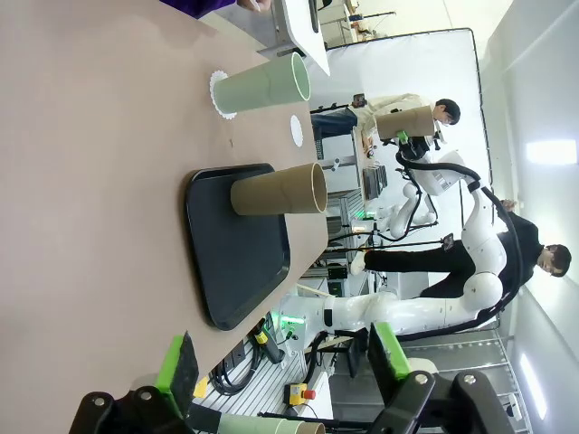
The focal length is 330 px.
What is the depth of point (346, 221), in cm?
253.7
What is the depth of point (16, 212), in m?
0.22
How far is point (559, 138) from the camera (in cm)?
218.5
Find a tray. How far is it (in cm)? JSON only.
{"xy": [239, 263], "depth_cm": 58.7}
